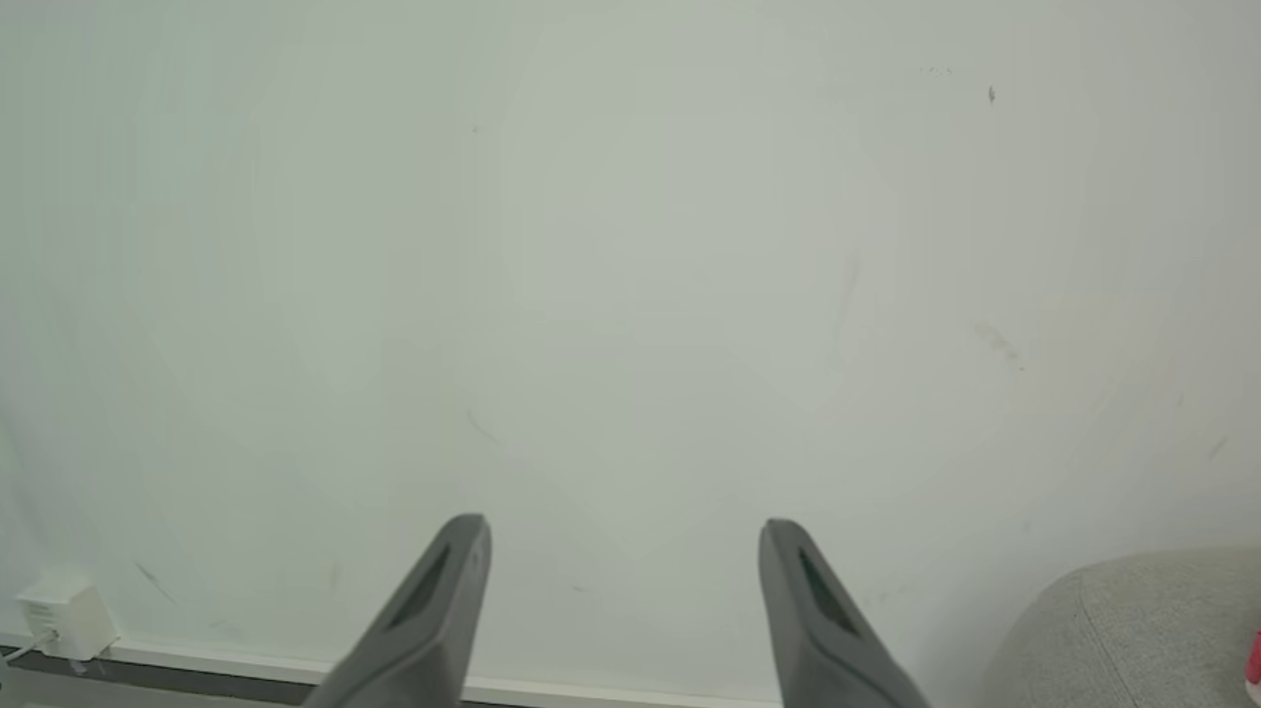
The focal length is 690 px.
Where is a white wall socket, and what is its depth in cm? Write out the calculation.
Position in the image: (63, 606)
Opposite edges: (48, 579), (87, 659)
Apparent span = √((87 − 48)² + (659 − 579)²) = 89 px
Physical span ≈ 10.3 cm
Depth = focal length × physical span ÷ apparent span = 690 × 10.3 ÷ 89 = 79.9 cm
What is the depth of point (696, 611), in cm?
63.9
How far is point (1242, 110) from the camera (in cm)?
39.8
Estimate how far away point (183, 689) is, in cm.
82.0
